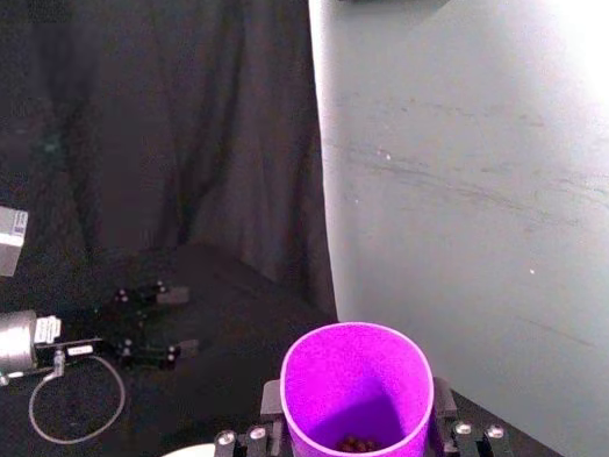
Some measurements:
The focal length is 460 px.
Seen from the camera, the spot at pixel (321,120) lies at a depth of 103 cm.
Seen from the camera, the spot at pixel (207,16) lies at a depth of 86 cm.
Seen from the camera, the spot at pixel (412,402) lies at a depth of 16 cm.
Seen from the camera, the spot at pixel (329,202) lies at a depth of 107 cm.
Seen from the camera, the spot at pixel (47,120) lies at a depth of 78 cm.
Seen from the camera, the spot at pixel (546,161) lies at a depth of 66 cm.
